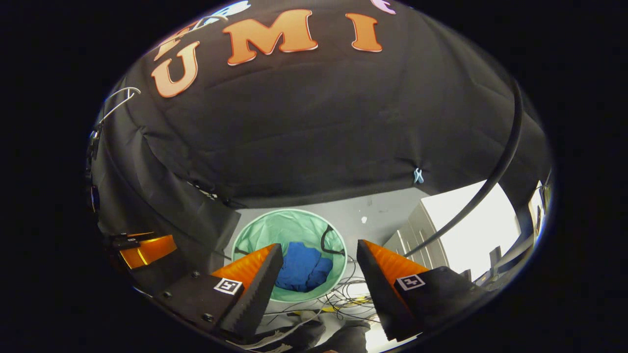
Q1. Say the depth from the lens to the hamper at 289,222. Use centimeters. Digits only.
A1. 62.0

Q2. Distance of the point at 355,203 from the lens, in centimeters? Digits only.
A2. 112.4

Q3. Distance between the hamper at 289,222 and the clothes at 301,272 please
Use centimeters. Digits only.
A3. 23.8

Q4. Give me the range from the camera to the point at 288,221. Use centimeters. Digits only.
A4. 61.5

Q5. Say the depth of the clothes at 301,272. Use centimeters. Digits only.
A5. 48.6

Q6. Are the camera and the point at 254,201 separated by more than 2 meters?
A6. nope

